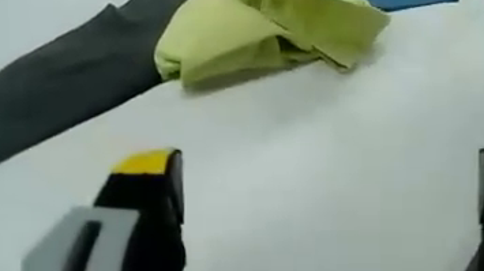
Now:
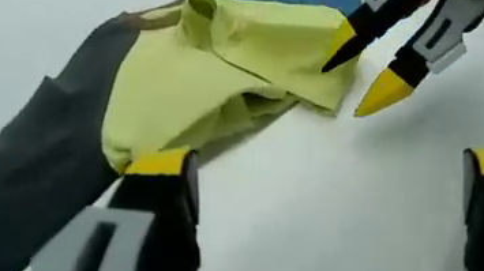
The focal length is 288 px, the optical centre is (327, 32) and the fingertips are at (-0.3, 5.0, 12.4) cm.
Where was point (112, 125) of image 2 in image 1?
[166, 44]
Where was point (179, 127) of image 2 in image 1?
[224, 49]
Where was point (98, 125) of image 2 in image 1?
[154, 42]
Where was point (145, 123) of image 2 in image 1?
[194, 45]
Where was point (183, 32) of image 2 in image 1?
out of view
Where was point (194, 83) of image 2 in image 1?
[240, 25]
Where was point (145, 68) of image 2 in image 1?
[199, 10]
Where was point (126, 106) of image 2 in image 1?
[179, 33]
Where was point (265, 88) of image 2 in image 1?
[297, 39]
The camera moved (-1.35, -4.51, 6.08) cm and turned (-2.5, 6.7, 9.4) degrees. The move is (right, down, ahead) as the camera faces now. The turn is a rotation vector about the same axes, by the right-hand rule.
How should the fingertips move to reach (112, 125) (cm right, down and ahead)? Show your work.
Same point in image 1: (166, 44)
Lens distortion: too large to triangulate
Depth ≈ 17.2 cm
Right of the camera ≈ -17.0 cm
Down from the camera ≈ 7.4 cm
From the fingertips = (right, down, depth) − fingertips = (-17.0, 7.4, 17.2) − (-0.3, 5.0, 12.4) = (-16.7, 2.4, 4.8) cm
Is that point where the fingertips would close? no
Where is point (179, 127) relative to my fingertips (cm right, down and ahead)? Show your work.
Same point in image 1: (224, 49)
Lens distortion: too large to triangulate
Depth ≈ 17.8 cm
Right of the camera ≈ -10.6 cm
Down from the camera ≈ 6.8 cm
From the fingertips = (right, down, depth) − fingertips = (-10.6, 6.8, 17.8) − (-0.3, 5.0, 12.4) = (-10.3, 1.8, 5.4) cm
Is that point where the fingertips would close? no
